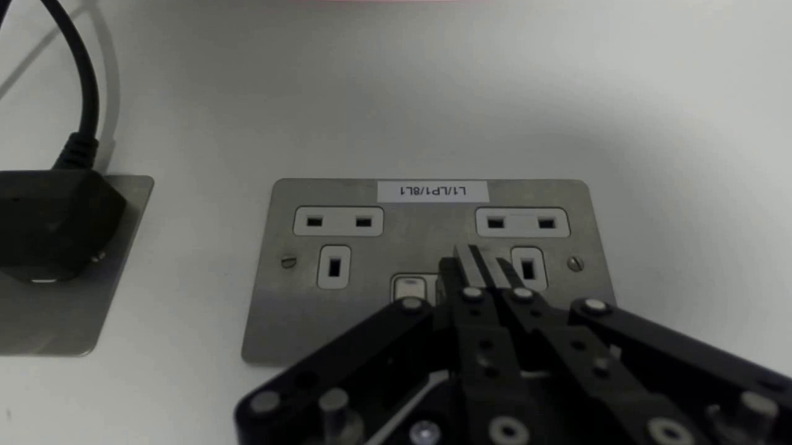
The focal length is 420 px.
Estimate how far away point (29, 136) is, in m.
0.223
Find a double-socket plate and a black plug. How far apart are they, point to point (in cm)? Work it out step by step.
Double-socket plate: at (426, 237), depth ≈ 18.5 cm
Black plug: at (55, 225), depth ≈ 16.6 cm
Offset across the image ≈ 14.7 cm
Depth offset = 18.5 − 16.6 = 1.9 cm
Distance = √(offset across the image² + depth offset²) = √(14.7² + 1.9²) = 14.8 cm
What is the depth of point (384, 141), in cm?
21.3
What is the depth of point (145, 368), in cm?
16.3
